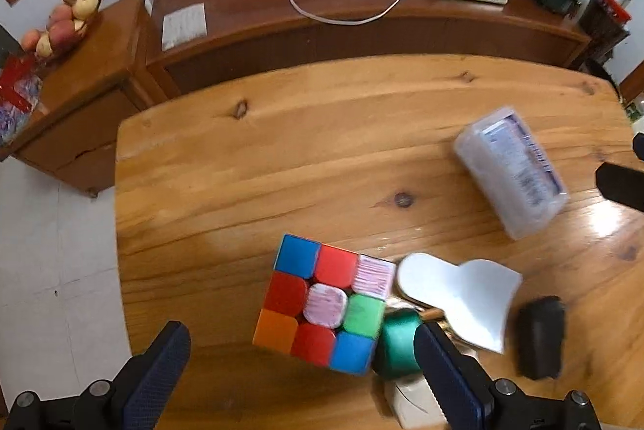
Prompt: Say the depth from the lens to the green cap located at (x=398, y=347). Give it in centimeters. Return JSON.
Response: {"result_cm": 14.1}

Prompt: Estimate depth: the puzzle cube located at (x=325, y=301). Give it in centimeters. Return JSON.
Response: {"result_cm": 13.0}

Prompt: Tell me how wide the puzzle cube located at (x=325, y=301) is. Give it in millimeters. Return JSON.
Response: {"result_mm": 53}

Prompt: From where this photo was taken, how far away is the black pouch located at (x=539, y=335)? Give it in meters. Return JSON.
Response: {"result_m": 0.147}

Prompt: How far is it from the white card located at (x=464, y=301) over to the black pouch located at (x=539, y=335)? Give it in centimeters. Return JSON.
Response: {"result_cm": 7.1}

